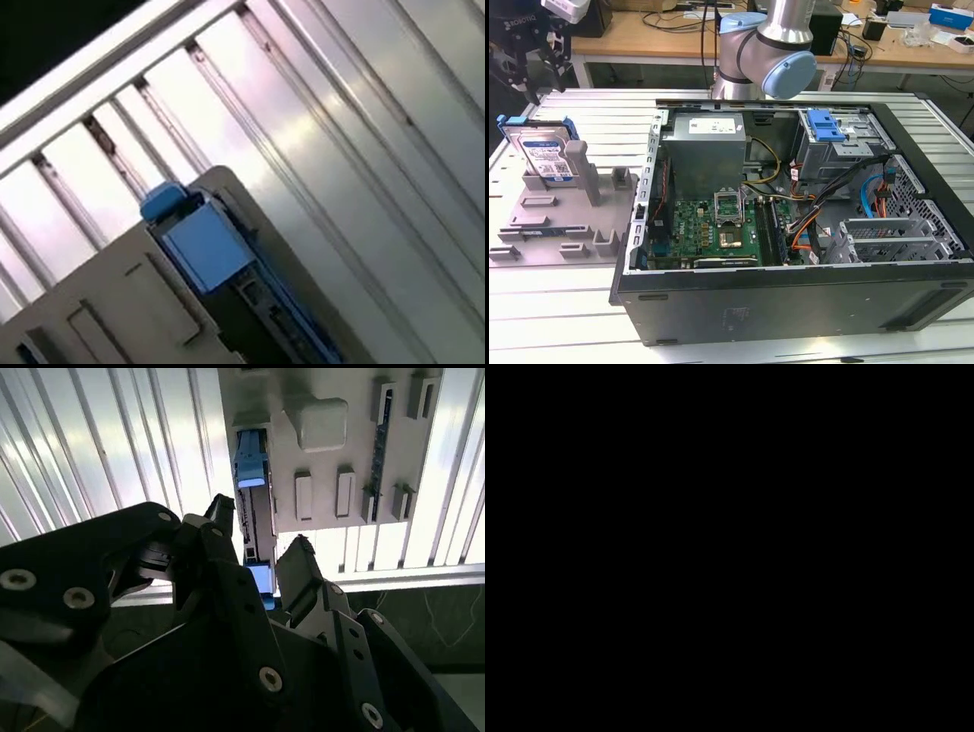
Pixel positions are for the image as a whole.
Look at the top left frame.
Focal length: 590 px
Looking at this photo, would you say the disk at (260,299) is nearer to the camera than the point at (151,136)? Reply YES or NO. YES
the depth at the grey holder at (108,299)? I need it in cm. 35.8 cm
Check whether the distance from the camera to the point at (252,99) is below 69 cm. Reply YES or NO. YES
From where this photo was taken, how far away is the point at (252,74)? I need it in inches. 14.9 in
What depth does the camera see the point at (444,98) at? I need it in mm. 370 mm
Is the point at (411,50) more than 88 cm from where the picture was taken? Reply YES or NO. NO
